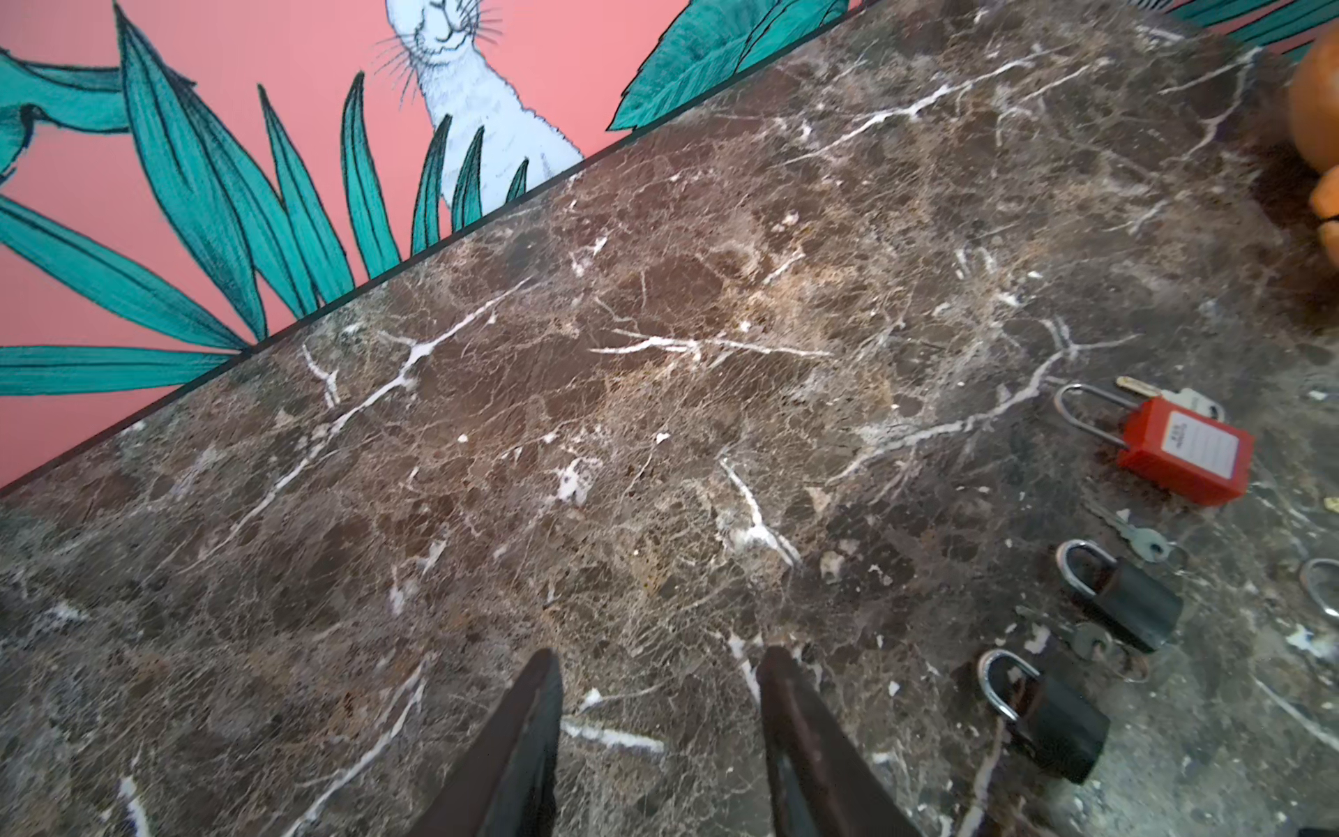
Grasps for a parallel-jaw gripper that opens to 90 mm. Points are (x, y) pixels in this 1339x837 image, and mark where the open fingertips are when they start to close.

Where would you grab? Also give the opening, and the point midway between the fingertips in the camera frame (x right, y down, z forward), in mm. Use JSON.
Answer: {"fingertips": [[1001, 759], [1051, 654]], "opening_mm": 54, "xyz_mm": [177, 133, 222]}

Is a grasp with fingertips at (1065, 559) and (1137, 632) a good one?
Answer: No

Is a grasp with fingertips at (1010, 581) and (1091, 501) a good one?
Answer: No

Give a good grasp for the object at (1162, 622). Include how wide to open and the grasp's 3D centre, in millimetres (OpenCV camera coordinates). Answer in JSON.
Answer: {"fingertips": [[1074, 625], [1134, 551]], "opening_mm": 54, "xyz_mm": [232, 88, 241]}

